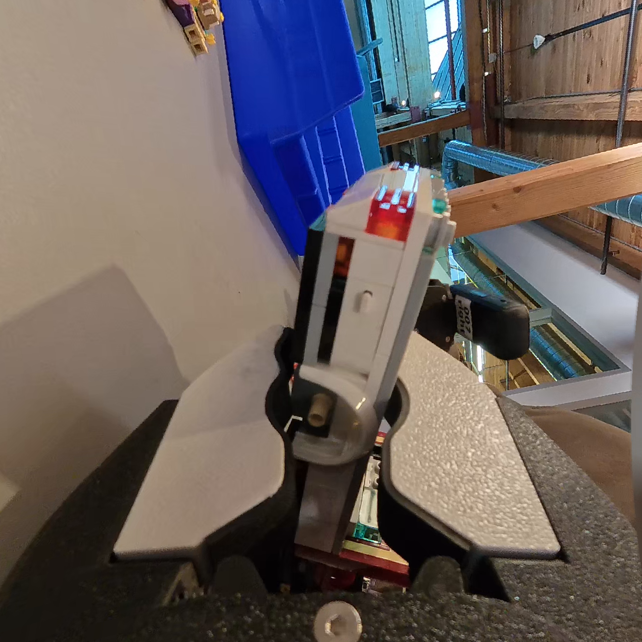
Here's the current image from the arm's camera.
what is distance of the point at (122,283) to the camera
I need it in cm. No need to be exact. -> Around 13 centimeters
Verify: the point at (505,539) has smaller depth from the camera than the point at (544,150). (yes/no) -> Yes
farther from camera: the point at (555,53) or the point at (151,139)? -> The point at (555,53)
Need to know how much deeper the point at (191,56) is than the point at (294,432). I need it in cm. No need to be exact. -> Around 17 centimeters
Tell me the distance between the point at (544,150) and the point at (122,283). I need it in cm. No need to be exact. -> Around 579 centimeters
